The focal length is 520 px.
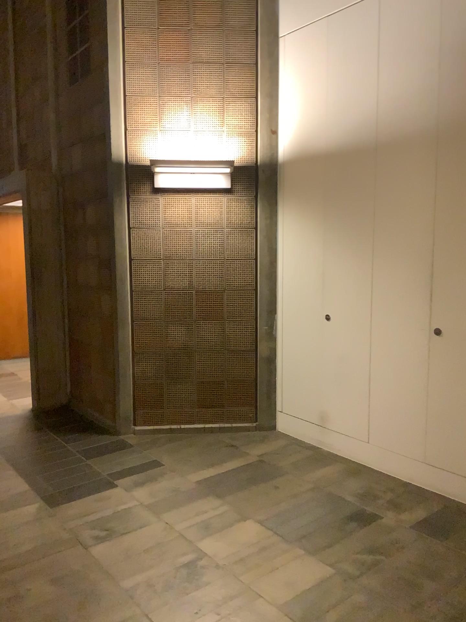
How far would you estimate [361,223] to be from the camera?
140 inches

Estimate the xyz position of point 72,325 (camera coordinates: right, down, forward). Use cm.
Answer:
(-151, 20, 489)

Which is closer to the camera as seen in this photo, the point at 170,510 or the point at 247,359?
the point at 170,510

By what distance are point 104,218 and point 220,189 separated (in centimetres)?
104

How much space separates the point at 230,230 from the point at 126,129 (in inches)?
44.6

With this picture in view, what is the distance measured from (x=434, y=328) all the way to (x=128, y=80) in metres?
2.89

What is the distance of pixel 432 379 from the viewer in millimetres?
3203

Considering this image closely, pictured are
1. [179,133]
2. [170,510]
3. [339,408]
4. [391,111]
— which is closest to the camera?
[170,510]

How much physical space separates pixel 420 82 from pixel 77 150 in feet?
9.42

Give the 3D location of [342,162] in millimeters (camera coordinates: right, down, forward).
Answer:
(779, -998, 3645)

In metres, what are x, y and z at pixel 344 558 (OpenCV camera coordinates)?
(0.55, 1.25, 2.53)

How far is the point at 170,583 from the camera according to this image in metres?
2.35

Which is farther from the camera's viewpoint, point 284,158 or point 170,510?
point 284,158

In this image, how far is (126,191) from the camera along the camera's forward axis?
4.09m

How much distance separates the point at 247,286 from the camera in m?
4.25

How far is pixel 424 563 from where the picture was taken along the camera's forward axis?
2.49 metres

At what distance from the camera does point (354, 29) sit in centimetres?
349

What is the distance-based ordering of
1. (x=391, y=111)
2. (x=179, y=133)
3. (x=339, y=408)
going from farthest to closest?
(x=179, y=133) → (x=339, y=408) → (x=391, y=111)

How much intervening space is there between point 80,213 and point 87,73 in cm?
119

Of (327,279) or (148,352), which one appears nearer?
(327,279)

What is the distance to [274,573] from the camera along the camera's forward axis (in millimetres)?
2414

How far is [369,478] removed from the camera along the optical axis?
3.42m

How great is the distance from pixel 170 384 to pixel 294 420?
106cm
